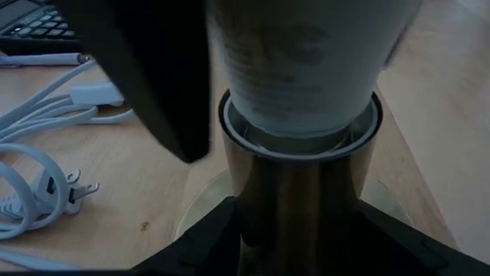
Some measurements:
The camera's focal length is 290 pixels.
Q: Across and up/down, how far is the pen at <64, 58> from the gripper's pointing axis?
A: left by 0.227 meters / up by 0.056 meters
